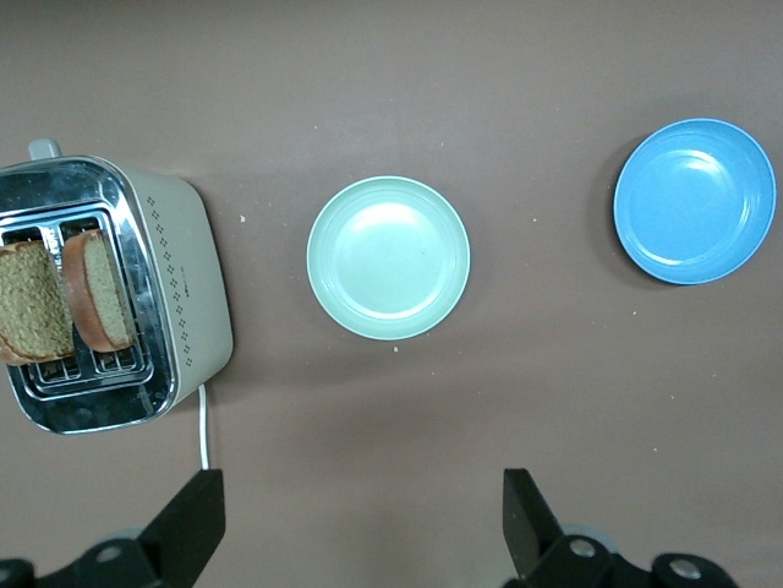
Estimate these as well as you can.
**Question:** Because of the toaster, which side of the frame is the safe lane, right or left?
**Answer:** right

**Question:** Rotating the image by a full turn, which half holds the toaster, right or left?
**Answer:** left

